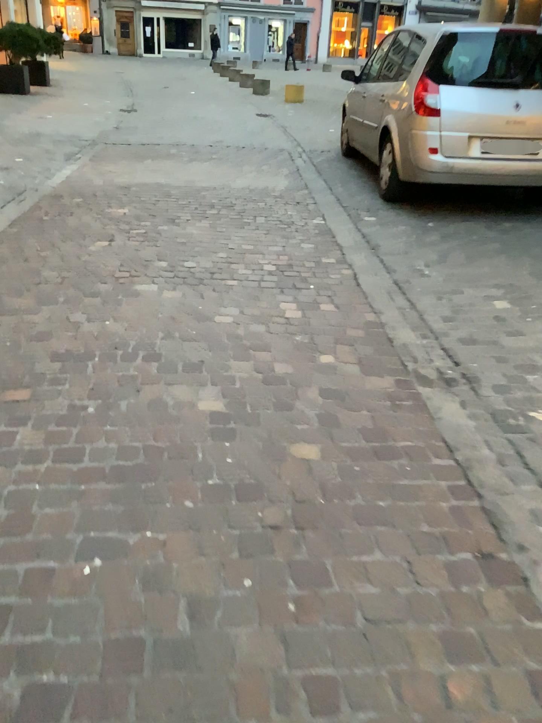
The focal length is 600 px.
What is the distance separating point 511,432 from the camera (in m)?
2.34

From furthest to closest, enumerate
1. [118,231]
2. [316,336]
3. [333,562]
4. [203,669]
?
1. [118,231]
2. [316,336]
3. [333,562]
4. [203,669]

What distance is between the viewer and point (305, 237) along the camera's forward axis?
459 centimetres

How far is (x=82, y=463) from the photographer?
2.05 metres

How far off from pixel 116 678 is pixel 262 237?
11.7 ft

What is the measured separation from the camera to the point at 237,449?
2154mm

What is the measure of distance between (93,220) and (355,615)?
4.09m

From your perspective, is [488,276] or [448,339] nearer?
[448,339]

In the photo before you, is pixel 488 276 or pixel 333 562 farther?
pixel 488 276

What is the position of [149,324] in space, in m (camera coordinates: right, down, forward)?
(-0.61, -0.15, 3.07)

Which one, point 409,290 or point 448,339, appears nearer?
point 448,339

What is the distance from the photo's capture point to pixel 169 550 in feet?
5.57

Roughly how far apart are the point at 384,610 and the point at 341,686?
25cm

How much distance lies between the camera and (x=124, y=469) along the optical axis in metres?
2.03

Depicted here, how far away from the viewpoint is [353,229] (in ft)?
15.9

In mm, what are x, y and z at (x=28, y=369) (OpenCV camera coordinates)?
(-1058, 72, 2633)

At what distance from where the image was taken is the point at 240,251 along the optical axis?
4215mm

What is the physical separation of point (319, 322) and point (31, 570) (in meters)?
1.97

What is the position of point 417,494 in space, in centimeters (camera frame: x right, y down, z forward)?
(49, 46, 198)

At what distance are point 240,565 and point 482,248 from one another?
3.55m

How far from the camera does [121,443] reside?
216 cm

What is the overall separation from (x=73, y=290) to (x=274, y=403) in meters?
1.66

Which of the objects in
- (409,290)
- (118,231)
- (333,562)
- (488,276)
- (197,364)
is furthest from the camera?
(118,231)
